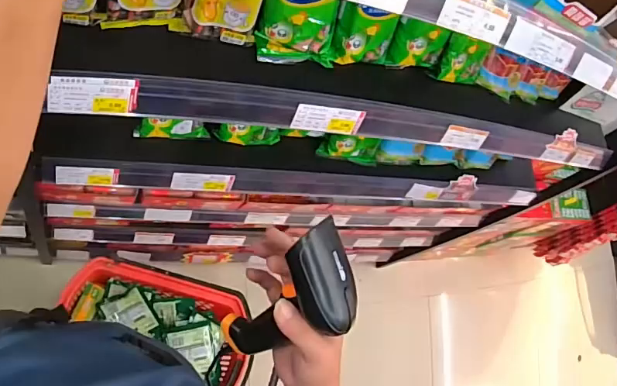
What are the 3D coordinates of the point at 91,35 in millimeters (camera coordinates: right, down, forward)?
(-239, -185, 484)

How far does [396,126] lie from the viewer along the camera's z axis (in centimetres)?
85.6

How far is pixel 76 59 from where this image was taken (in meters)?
0.49

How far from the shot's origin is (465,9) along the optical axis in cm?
41.6

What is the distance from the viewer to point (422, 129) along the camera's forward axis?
0.89 m

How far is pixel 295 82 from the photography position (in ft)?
2.19

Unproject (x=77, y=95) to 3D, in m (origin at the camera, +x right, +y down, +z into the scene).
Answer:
(-0.242, -0.106, 0.458)

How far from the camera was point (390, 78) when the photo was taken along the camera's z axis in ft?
2.33

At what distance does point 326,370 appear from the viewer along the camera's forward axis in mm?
413

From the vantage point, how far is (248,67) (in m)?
0.60

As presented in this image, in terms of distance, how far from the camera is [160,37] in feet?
1.74

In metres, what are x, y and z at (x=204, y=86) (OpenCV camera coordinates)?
(-0.114, -0.119, 0.515)
